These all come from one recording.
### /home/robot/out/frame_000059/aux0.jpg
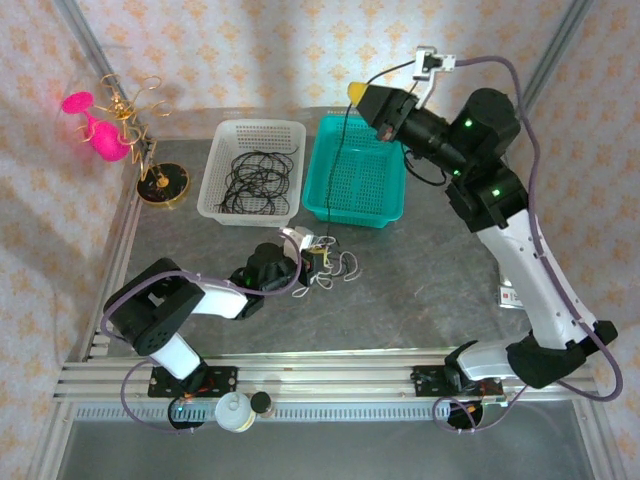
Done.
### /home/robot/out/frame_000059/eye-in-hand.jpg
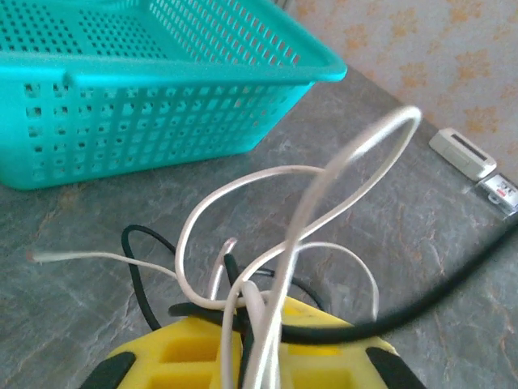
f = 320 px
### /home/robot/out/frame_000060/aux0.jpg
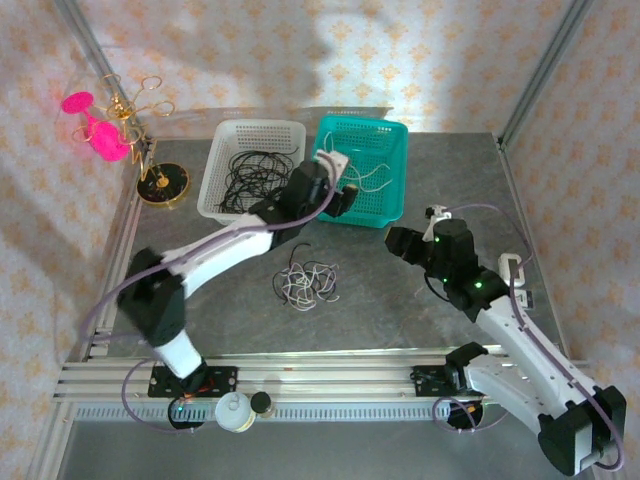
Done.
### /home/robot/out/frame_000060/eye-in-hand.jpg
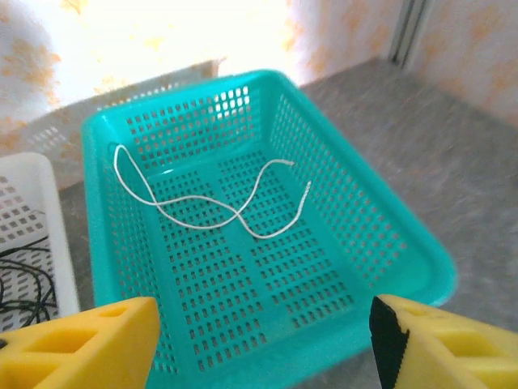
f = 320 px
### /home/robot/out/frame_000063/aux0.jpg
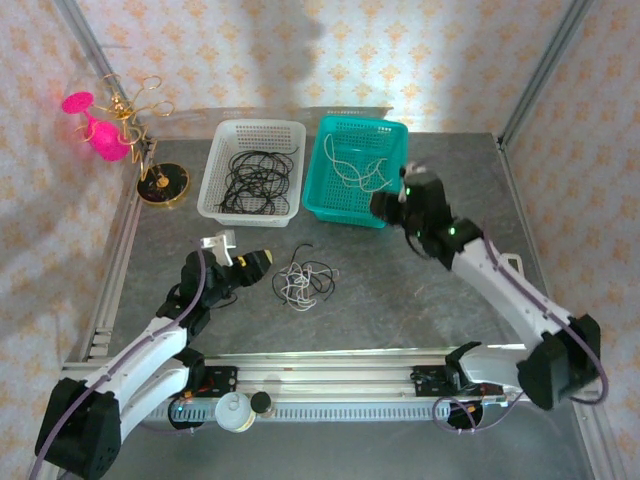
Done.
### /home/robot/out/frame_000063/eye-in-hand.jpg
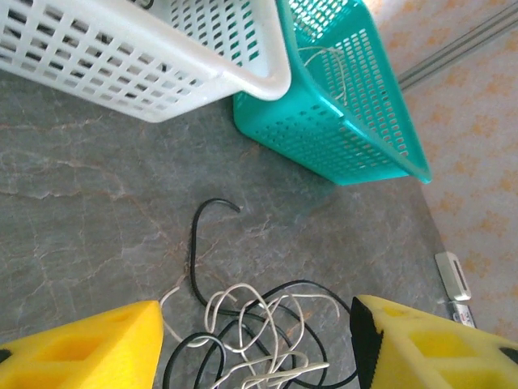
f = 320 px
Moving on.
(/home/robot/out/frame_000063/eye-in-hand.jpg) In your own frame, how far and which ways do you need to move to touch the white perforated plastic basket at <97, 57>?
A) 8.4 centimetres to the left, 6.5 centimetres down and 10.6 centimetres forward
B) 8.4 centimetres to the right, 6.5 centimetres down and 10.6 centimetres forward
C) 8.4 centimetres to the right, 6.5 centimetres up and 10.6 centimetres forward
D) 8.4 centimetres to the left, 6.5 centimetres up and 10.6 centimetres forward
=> D)
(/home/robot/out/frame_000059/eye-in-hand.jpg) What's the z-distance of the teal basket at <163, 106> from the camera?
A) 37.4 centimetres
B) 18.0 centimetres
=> B)
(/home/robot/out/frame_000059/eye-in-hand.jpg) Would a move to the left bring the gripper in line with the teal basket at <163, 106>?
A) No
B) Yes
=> B)
